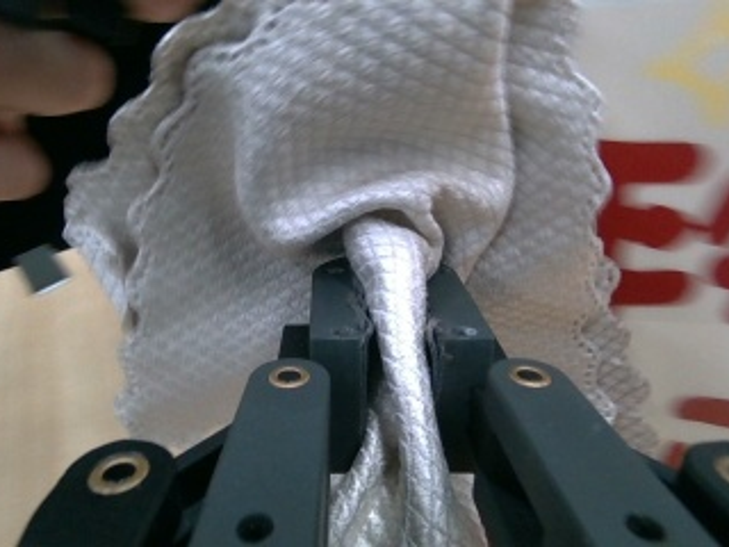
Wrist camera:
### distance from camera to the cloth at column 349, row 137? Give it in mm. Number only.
87

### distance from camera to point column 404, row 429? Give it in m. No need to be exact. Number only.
0.08

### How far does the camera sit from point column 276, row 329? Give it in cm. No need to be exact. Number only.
10

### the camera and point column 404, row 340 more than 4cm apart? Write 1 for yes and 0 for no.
1

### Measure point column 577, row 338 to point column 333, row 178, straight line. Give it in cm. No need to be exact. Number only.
7

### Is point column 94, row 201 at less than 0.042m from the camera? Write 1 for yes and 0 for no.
0

